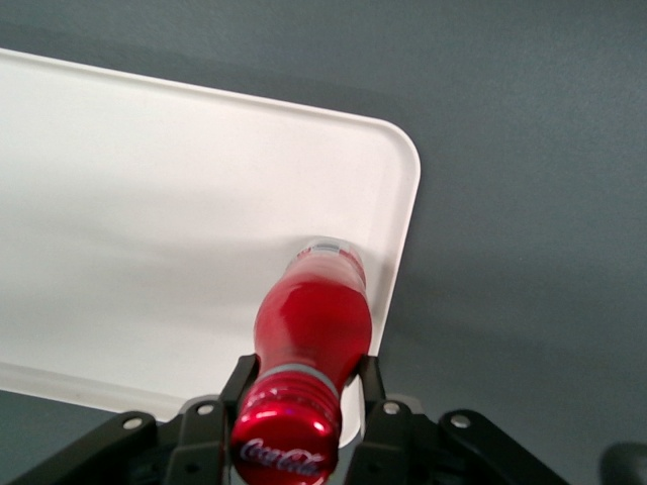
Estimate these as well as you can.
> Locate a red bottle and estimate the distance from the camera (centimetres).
x=314, y=323, 16 cm
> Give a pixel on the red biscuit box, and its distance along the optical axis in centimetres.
I can't tell, because I don't see any red biscuit box.
